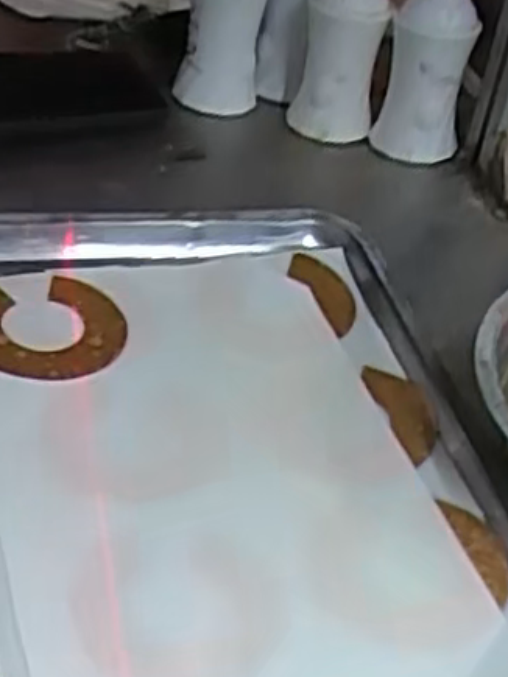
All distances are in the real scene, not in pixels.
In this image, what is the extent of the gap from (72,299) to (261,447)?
0.459ft

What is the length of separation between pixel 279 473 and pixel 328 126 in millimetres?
364

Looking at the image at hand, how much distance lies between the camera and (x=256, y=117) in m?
0.759

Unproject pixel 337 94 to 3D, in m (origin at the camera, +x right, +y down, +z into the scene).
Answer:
(0.058, -0.169, 0.742)

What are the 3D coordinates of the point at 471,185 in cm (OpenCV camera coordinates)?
(14.9, -10.2, 71.4)

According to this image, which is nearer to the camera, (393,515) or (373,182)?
(393,515)

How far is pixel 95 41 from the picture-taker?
0.812 meters

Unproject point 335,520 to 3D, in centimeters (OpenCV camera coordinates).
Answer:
(3.7, 8.2, 43.8)

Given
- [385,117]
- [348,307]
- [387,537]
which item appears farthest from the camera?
[385,117]

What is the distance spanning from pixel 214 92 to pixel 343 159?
0.340 ft

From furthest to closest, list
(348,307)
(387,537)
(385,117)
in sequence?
(385,117), (348,307), (387,537)

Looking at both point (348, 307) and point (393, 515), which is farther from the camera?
point (348, 307)

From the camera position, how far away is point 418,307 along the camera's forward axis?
69.3 cm

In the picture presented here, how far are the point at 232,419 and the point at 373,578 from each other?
0.115 m

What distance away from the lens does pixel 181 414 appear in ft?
1.595

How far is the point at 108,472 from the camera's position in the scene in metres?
0.453

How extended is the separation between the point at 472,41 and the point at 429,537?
0.392m

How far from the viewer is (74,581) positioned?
1.312 feet

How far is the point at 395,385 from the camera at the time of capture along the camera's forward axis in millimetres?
508

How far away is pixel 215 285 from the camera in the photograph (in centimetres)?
56.9

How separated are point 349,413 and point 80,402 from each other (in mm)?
133

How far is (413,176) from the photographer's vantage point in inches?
28.74

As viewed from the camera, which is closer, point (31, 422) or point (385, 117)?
point (31, 422)
